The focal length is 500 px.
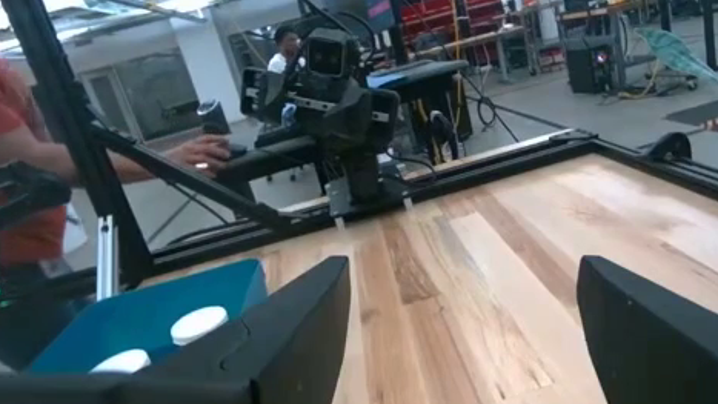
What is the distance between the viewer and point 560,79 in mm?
4066

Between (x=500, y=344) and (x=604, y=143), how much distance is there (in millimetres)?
441

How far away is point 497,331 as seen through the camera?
0.372 m

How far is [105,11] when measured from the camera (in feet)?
11.795

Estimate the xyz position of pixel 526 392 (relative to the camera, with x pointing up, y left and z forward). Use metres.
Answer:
(-0.121, -0.107, 0.308)

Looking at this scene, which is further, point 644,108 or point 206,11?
point 206,11

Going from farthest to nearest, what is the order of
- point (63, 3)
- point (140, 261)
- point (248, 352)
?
point (63, 3) > point (140, 261) > point (248, 352)

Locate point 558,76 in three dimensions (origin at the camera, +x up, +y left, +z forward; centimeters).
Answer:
(107.8, -171.3, 407.6)

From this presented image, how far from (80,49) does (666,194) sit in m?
4.025

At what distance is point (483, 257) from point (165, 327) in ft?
1.159

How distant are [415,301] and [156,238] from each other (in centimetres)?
57.3

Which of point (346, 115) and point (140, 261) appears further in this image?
point (140, 261)

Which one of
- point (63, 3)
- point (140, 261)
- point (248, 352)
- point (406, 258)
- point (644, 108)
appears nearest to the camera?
point (248, 352)

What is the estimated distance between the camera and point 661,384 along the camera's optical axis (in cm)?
7.1

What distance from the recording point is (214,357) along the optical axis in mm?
64

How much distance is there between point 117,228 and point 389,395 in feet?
1.774

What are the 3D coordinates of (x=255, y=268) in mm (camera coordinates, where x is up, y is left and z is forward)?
(-70, 108, 546)

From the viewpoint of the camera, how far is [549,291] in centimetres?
39.9

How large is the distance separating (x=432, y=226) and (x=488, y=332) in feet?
0.744

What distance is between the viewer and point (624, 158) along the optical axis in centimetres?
61.8

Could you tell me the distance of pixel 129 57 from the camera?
3690mm

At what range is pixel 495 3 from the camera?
370.5 centimetres

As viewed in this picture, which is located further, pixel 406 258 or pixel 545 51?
pixel 545 51
